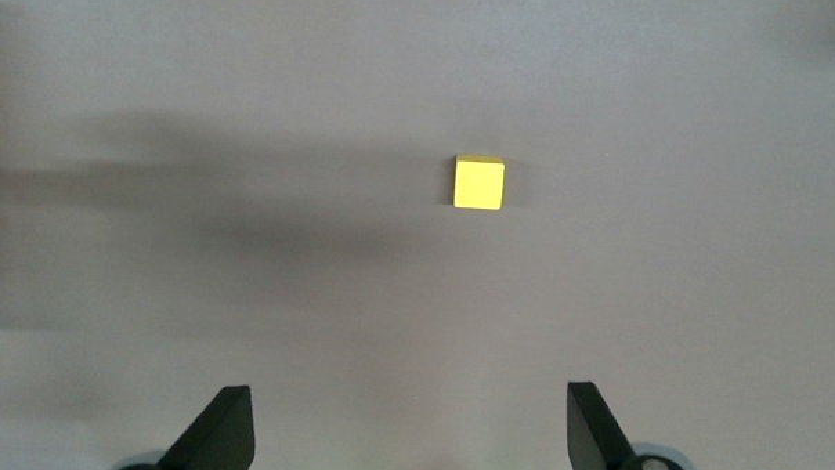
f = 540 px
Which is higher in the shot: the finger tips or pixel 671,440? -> the finger tips
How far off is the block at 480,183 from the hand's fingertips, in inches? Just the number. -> 15.8
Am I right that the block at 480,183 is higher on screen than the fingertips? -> yes
